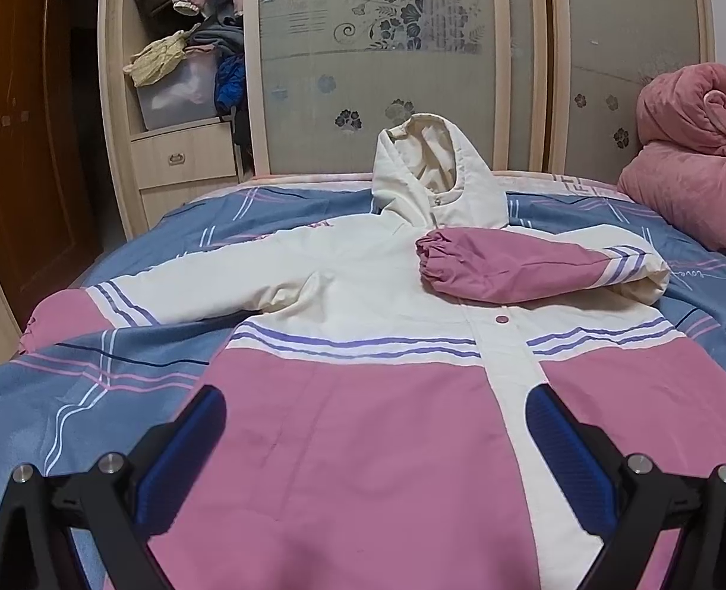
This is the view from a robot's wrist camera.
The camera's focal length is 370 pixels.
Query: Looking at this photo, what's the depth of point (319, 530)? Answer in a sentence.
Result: I'd say 17.9 cm.
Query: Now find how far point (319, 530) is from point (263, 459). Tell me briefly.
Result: Straight line: 6.2 cm.
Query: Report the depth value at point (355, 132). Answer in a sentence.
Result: Its depth is about 104.2 cm.
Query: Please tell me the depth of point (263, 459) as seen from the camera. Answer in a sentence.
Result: It's about 21.7 cm away.
